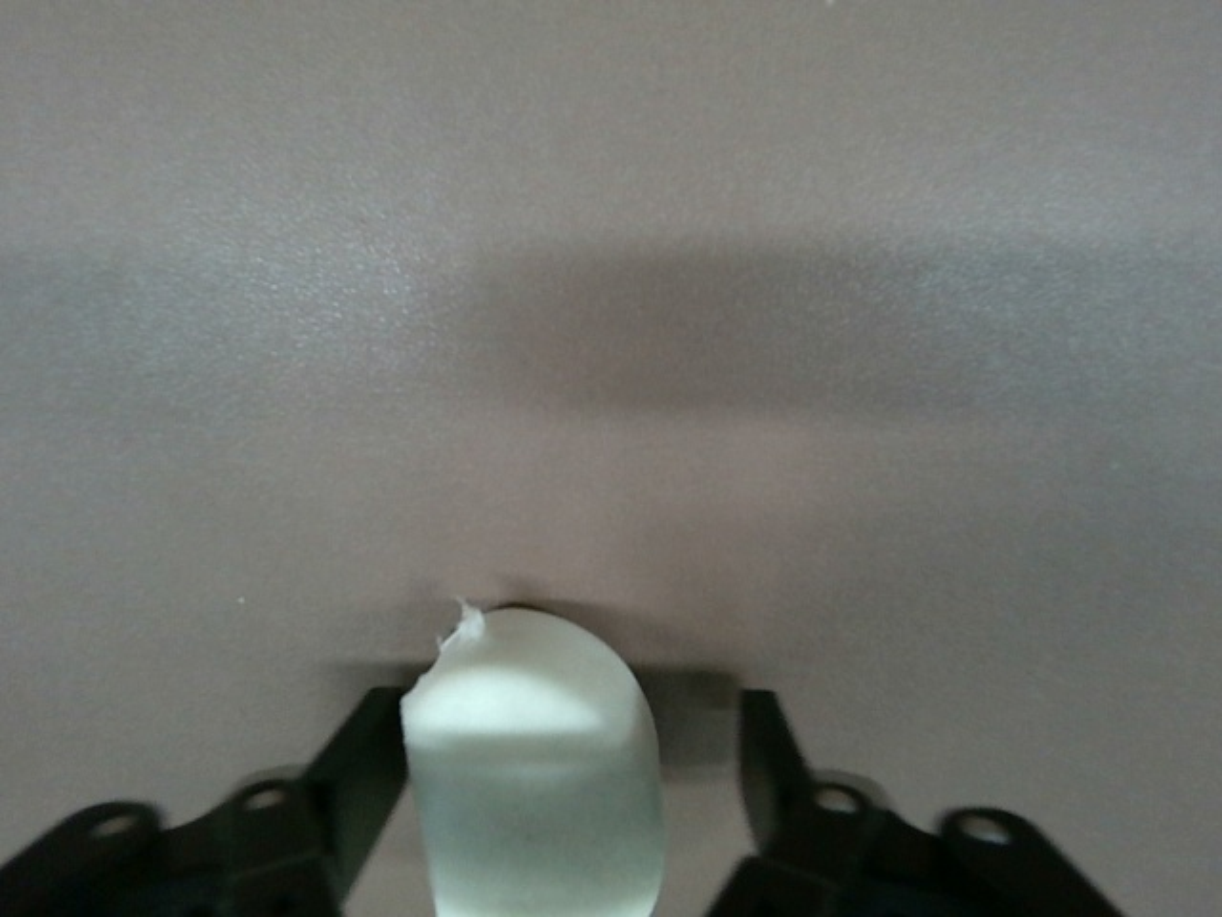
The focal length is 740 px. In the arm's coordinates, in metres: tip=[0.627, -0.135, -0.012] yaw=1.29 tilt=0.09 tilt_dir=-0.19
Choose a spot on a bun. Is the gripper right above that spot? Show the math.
Bun: at (537, 767)
Going straight down, the gripper lands at: (570, 746)
Offset right in the image ≈ -0.003 m
Offset up in the image ≈ 0.019 m (as if seen from straight overhead; perspective puts the point's pixel below the landing spot)
Image right, in the arm's axes = (cos(yaw), sin(yaw)) = (cos(1.29), sin(1.29)) = (0.277, 0.961)
Image up, in the arm's axes = (-sin(yaw), cos(yaw)) = (-0.961, 0.277)
Move = offset right · image right + offset up · image up = -0.003 · (0.277, 0.961) + 0.019 · (-0.961, 0.277) = (-0.019, 0.002) m
New position = tip + move = (0.627, -0.135) + (-0.019, 0.002) = (0.608, -0.133) m
Length of the move = √((-0.019)² + 0.002²) = 0.019 m
Lined up (within 0.02 m)? 0.019 < 0.02, so yes
